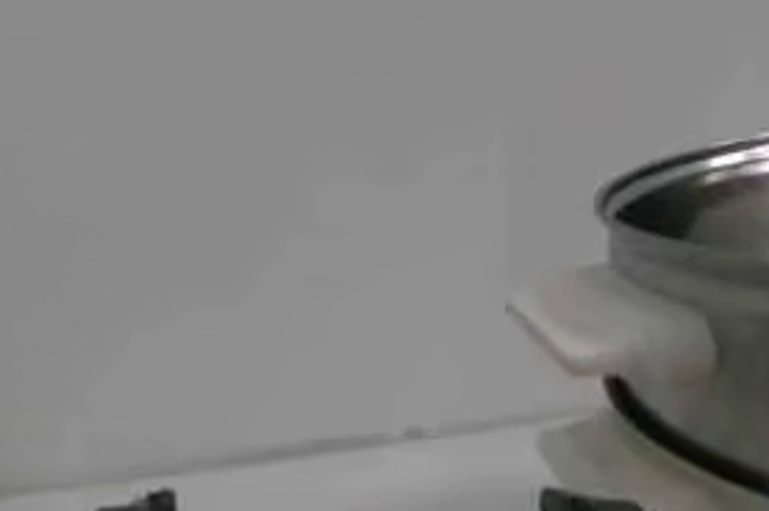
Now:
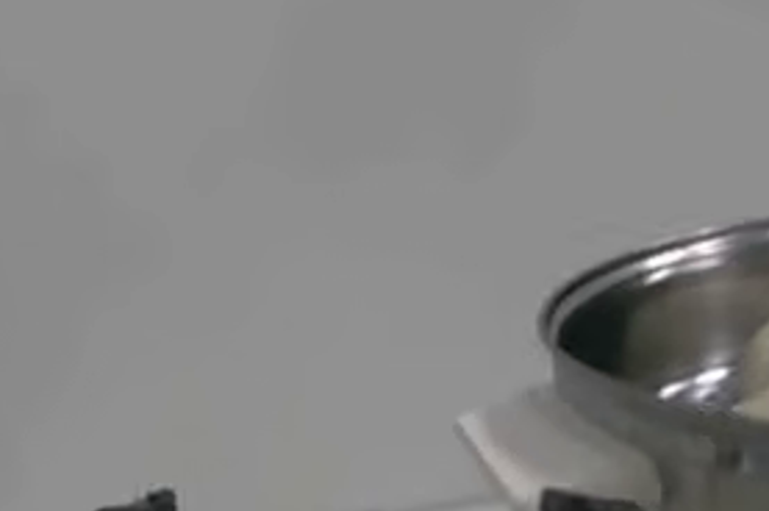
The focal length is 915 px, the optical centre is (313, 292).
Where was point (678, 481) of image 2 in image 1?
[732, 343]
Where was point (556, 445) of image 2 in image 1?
[611, 312]
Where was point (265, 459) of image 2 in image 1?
[311, 372]
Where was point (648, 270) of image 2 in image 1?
[707, 170]
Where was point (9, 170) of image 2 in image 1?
[68, 76]
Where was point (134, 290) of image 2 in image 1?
[187, 198]
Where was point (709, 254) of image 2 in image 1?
out of view
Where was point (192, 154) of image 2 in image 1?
[248, 62]
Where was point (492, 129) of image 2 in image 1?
[551, 43]
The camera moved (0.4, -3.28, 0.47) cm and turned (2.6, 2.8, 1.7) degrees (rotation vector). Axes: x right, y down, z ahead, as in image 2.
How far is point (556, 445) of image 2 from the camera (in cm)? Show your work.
Same point in image 1: (611, 312)
Lens distortion: small
With the camera's turn undone = (611, 312) rotated by (-2.6, -2.8, -1.7) degrees = (564, 345)
Shift in y = 345 - 445 = -100 px
Pixels from centre = 345 - 292 = 53 px
Depth = (focal length * move down - pixels from centre * move ahead) / shift = (915 * (-3.28) - 53 * 0.47) / (-100) = (-3001.2 - 24.91) / (-100) = -3026.11 / (-100) = 30.3 cm
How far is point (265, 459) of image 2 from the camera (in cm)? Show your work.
Same point in image 1: (311, 372)
Lens distortion: small
With the camera's turn undone = (311, 372) rotated by (-2.6, -2.8, -1.7) degrees = (269, 415)
Shift in y = 415 - 459 = -44 px
Pixels from centre = 415 - 292 = 123 px
Depth = (focal length * move down - pixels from centre * move ahead) / shift = (915 * (-3.28) - 123 * 0.47) / (-44) = (-3001.2 - 57.81) / (-44) = -3059.01 / (-44) = 69.5 cm
